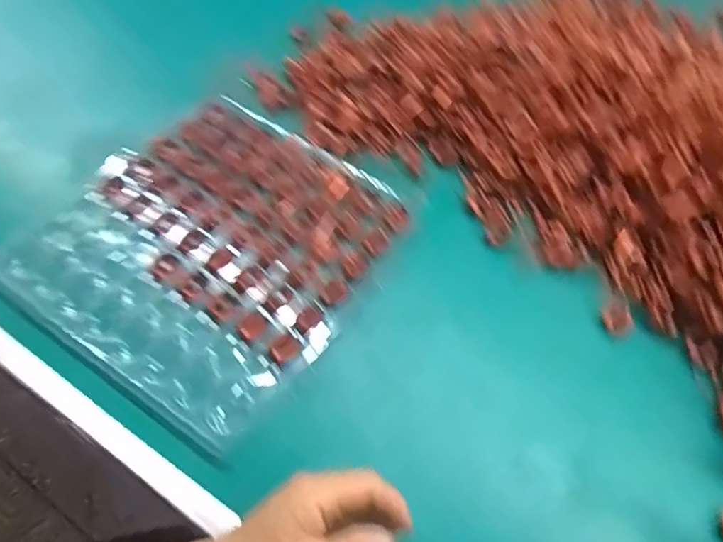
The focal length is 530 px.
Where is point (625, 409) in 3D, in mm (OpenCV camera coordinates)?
(225, 118, 443)

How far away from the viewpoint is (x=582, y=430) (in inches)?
17.36

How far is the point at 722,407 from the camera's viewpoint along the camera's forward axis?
430 millimetres

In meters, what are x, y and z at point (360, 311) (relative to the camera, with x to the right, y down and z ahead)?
(0.000, 0.035, 0.466)

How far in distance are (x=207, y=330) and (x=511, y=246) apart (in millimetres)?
288

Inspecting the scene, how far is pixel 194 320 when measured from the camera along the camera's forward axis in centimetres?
46.3

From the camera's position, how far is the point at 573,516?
1.382 ft

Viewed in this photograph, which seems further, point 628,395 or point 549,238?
point 549,238

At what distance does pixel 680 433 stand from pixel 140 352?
44.7 centimetres

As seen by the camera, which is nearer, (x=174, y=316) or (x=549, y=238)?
(x=174, y=316)

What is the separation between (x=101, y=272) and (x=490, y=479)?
0.381 m

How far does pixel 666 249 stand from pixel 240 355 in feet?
1.274

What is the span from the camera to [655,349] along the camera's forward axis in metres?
0.459

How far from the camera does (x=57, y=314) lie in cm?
46.0

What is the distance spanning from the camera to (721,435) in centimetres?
41.9

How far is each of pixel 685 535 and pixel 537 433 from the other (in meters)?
0.128

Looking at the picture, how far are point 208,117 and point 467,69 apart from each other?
0.276m

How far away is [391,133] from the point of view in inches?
22.27

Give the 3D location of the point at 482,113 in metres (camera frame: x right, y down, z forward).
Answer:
(0.126, -0.165, 0.550)

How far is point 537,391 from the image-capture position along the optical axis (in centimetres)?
45.8

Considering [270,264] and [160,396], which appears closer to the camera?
[160,396]
